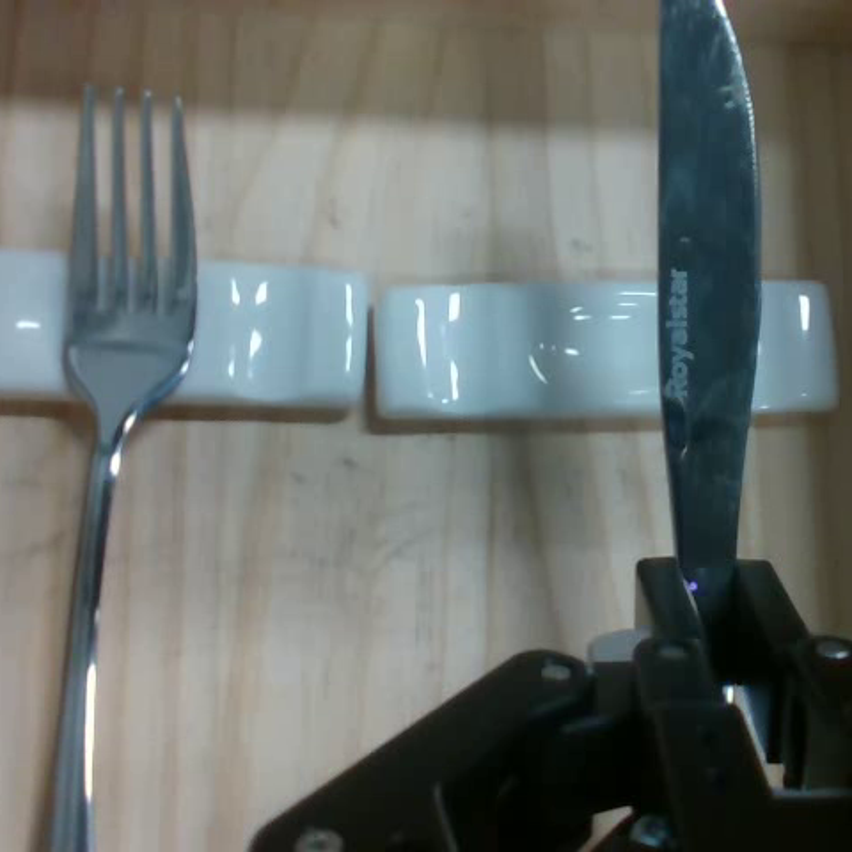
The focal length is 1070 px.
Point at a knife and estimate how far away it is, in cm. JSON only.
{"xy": [705, 302], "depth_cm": 17.4}
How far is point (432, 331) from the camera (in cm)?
25.3
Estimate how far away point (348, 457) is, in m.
0.256
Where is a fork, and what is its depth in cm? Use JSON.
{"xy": [116, 355], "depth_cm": 23.8}
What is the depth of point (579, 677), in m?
0.134
